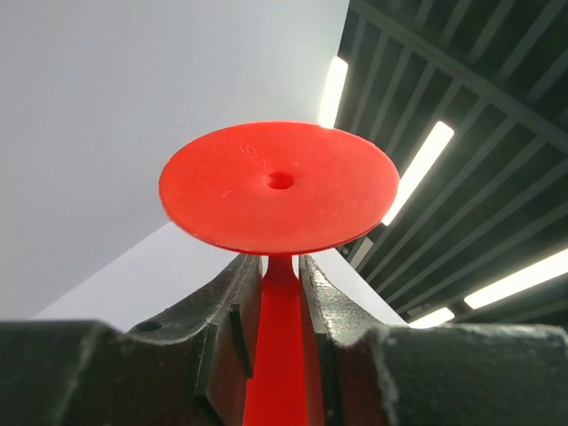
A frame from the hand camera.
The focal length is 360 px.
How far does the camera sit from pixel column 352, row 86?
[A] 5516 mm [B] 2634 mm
B
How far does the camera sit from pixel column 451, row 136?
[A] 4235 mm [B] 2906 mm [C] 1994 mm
C
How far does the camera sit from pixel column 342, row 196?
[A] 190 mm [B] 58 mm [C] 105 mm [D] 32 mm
C
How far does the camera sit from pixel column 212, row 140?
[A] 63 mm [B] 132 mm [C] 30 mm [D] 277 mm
B
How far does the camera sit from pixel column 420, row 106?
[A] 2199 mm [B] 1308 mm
A
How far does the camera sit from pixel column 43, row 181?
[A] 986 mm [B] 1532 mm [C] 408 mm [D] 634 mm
D
